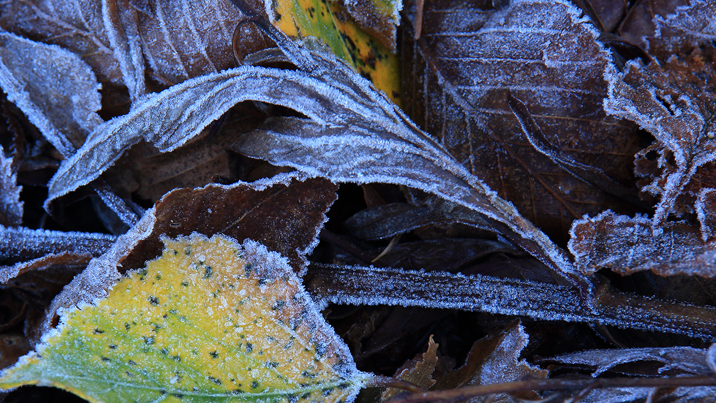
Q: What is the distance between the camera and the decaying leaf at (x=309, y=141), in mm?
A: 123 mm.
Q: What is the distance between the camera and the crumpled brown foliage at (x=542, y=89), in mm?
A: 125 mm.
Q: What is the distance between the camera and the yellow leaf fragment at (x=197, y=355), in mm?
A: 112 mm.
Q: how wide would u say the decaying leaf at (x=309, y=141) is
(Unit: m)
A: I'd put it at 0.019 m.
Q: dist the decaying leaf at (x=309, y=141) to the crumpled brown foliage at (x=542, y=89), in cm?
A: About 3.9 cm.
